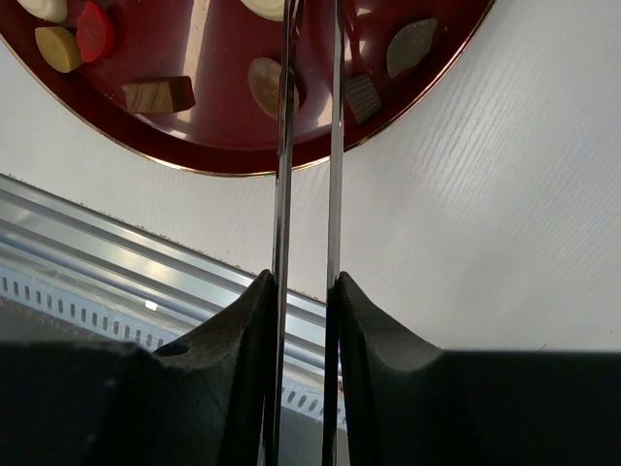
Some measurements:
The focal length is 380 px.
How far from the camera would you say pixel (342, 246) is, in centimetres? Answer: ~27.6 centimetres.
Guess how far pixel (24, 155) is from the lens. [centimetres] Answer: ~28.7 centimetres.
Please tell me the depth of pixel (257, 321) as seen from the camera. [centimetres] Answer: ~9.2 centimetres.
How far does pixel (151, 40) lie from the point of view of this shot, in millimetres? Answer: ~229 millimetres.
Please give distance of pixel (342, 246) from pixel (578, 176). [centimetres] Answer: ~15.4 centimetres.
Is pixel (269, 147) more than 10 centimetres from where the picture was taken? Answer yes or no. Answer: Yes.
